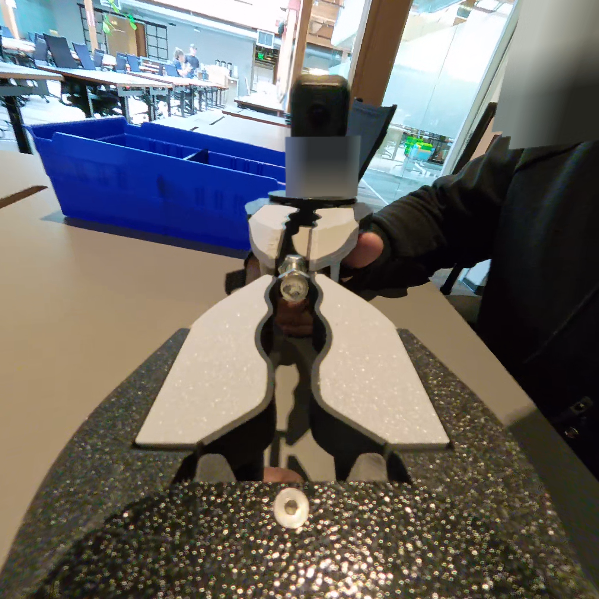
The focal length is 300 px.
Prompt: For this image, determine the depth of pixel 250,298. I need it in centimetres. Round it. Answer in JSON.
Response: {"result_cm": 11}

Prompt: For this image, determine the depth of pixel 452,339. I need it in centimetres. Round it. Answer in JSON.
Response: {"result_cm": 33}

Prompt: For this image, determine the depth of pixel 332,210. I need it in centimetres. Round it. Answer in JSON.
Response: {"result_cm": 21}

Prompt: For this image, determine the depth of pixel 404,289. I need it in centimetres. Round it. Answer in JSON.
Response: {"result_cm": 41}

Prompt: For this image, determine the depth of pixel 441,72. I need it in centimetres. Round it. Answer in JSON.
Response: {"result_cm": 320}

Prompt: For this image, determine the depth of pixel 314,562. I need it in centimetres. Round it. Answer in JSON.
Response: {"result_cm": 4}

